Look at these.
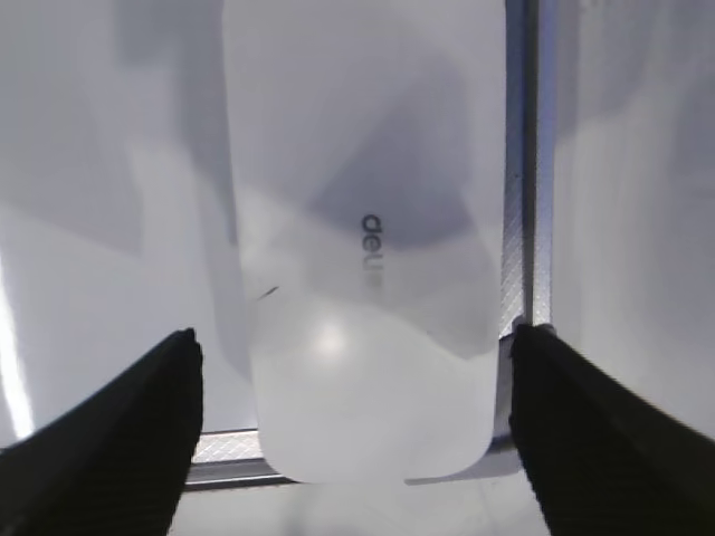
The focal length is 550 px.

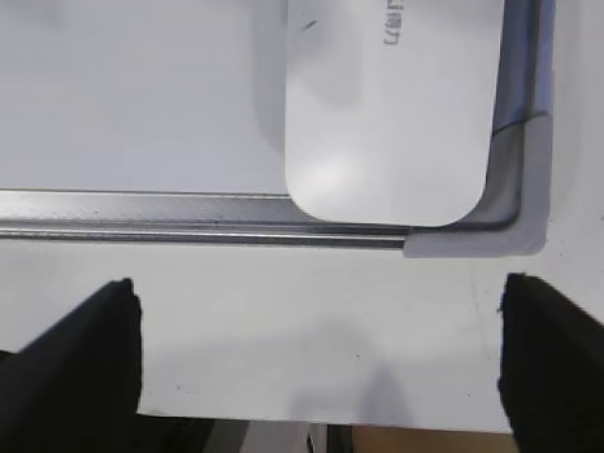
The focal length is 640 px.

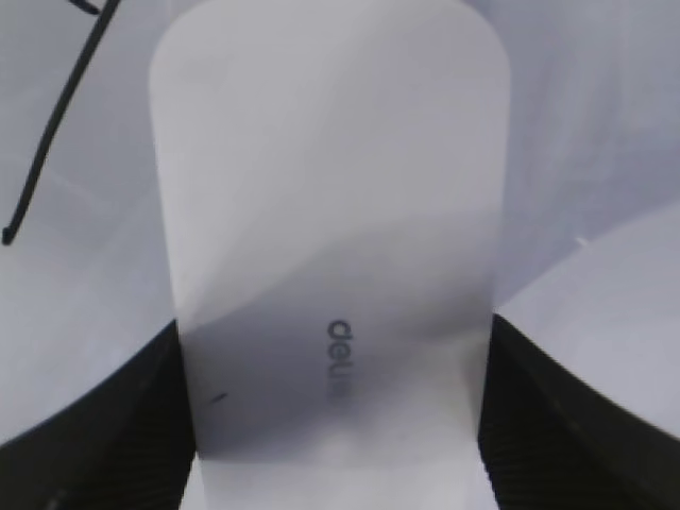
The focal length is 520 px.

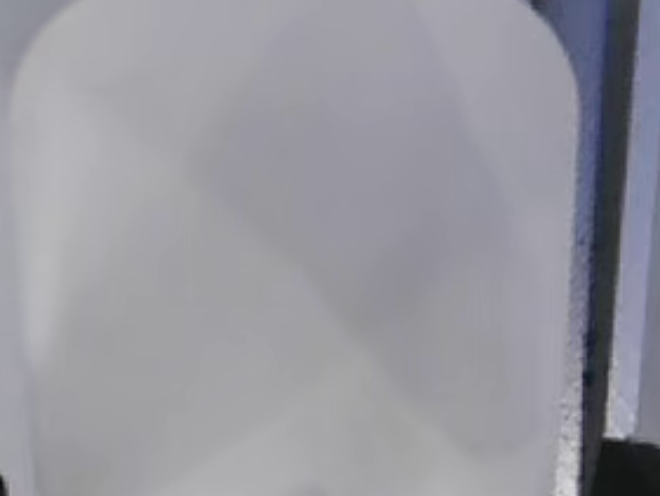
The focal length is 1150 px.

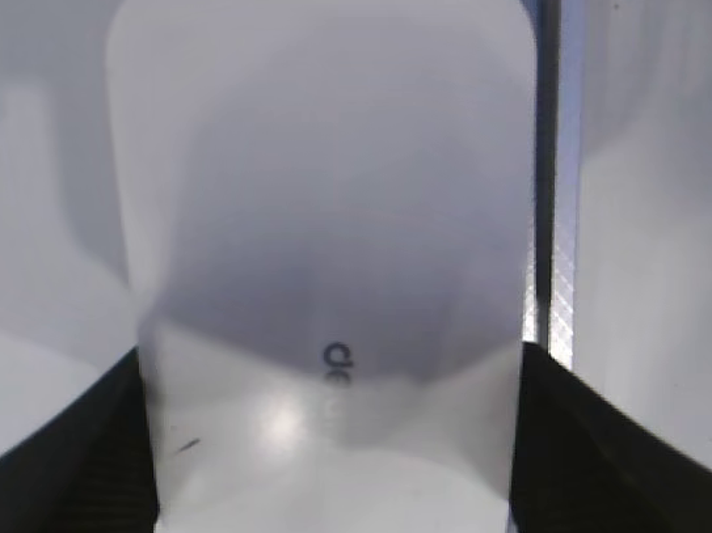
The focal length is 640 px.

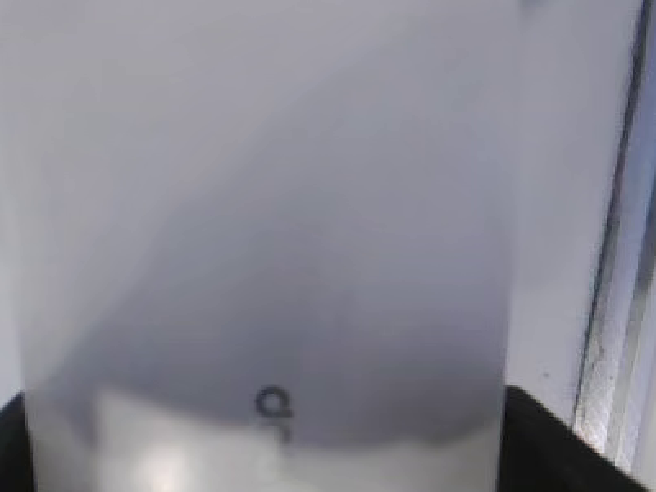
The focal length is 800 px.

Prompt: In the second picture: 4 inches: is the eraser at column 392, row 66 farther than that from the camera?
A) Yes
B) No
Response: A

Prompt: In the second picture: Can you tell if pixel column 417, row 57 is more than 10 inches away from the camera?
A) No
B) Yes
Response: A

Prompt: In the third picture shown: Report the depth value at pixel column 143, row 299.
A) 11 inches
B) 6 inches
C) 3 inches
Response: B

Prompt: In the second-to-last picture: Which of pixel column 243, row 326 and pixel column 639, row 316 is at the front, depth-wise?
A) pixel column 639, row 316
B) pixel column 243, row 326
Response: B

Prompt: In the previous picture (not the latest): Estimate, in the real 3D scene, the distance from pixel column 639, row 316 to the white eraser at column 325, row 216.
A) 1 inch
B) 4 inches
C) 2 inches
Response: B

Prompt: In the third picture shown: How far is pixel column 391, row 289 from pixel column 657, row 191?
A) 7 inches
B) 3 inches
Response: B

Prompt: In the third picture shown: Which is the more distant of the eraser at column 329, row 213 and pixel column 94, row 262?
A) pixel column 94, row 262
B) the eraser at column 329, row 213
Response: A

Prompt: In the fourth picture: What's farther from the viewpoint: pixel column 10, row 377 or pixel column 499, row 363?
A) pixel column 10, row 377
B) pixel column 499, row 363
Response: A

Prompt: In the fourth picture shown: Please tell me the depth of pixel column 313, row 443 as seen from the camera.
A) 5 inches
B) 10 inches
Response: A

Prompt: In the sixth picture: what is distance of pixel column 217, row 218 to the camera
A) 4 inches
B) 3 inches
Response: A

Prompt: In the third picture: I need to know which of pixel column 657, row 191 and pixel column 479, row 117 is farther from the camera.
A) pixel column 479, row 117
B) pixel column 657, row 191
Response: B

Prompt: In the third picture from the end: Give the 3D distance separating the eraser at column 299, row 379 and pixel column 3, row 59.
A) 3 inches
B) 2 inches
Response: B

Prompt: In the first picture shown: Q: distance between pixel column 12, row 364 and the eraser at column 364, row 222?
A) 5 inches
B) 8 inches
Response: A

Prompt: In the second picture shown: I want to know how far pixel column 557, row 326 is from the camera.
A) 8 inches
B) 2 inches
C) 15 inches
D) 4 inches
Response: D

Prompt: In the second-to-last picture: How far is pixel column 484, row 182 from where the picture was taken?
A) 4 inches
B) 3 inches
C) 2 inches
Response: A

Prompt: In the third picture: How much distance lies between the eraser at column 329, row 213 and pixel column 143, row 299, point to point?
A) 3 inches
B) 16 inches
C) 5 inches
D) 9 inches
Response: A

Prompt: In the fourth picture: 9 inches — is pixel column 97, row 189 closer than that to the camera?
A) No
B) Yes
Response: B

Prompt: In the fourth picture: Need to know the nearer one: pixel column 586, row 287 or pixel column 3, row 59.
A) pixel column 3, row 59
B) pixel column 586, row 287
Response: A

